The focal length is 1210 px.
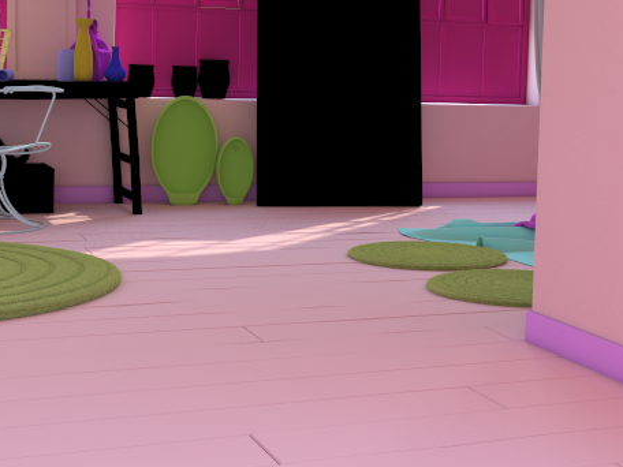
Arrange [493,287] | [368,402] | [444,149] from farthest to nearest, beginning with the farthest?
[444,149]
[493,287]
[368,402]

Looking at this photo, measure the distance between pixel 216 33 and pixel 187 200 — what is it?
1250 mm

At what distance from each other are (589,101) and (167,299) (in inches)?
76.2

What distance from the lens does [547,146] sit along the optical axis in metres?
4.14

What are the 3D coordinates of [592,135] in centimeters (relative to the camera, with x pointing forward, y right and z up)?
(387, 91, 32)

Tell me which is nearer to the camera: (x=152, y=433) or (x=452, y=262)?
(x=152, y=433)

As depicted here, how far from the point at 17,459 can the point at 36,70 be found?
17.2 feet

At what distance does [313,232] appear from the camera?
23.0 feet

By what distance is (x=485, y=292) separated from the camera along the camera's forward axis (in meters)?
5.04

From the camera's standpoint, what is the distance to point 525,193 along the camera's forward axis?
30.5 feet

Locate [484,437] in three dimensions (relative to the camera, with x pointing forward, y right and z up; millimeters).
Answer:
(3165, 450, -529)

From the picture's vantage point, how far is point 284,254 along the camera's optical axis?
6.16 m

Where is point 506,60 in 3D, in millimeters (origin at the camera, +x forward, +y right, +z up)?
(9374, 1528, 1356)

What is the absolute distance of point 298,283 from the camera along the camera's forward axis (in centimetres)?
536

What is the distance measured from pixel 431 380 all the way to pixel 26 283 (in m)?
1.97

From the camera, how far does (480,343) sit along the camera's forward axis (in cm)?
425

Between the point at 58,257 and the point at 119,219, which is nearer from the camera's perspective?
the point at 58,257

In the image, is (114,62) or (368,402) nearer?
(368,402)

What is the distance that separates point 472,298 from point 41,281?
173 centimetres

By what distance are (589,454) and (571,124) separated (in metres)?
1.32

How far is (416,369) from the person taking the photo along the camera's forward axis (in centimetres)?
387

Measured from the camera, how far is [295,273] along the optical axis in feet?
18.4

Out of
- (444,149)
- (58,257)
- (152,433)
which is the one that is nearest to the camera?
(152,433)
